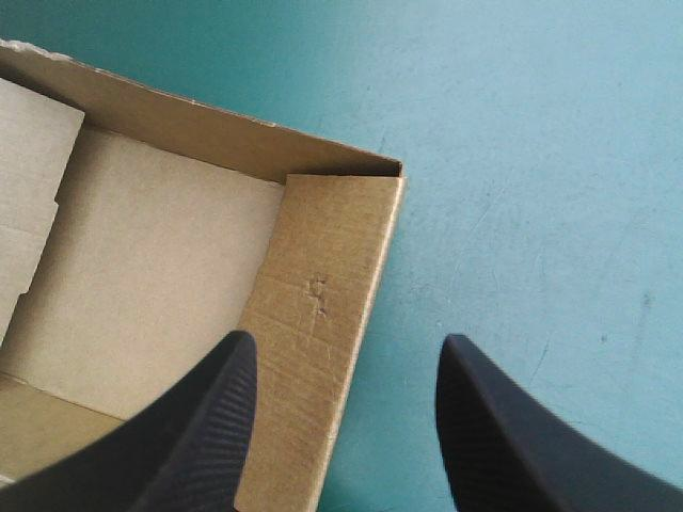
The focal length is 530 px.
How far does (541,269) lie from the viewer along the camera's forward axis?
349 millimetres

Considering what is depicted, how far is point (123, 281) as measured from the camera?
35.0cm

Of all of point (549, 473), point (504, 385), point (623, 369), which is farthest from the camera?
point (623, 369)

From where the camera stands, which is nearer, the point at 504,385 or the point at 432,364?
the point at 504,385

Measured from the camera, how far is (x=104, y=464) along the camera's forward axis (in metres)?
0.069

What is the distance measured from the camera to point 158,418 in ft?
0.270

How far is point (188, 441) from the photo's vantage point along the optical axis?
0.075 meters

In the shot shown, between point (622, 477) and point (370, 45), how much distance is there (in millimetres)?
354

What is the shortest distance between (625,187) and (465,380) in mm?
313

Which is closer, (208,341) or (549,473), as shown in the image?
(549,473)

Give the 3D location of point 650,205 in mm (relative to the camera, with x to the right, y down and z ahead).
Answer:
(205, -17, 352)

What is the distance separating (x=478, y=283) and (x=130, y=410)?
0.779ft

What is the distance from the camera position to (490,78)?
1.218 ft

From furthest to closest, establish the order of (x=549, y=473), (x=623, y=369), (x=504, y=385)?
(x=623, y=369) > (x=504, y=385) > (x=549, y=473)

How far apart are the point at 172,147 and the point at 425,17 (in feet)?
0.658

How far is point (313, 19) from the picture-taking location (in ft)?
1.266

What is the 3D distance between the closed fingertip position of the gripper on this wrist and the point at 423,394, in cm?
23.4

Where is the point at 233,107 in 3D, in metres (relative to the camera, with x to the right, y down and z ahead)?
(-0.077, -0.089, 0.379)

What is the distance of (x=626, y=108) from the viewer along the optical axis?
36.3 cm

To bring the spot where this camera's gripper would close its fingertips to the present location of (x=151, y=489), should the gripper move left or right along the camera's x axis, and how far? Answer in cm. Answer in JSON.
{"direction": "left", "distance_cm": 2.4}

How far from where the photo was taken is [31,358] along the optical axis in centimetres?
34.4

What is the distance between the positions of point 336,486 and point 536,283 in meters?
0.182

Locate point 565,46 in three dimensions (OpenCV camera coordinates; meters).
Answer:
(0.157, -0.129, 0.371)

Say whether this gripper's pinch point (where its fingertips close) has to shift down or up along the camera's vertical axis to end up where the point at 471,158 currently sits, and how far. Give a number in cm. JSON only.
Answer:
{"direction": "up", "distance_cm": 8.2}

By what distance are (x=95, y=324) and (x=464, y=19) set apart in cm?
32.8

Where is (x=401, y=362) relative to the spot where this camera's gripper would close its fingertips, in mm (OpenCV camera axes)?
(39, 53, 221)

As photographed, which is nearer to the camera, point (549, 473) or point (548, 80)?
point (549, 473)
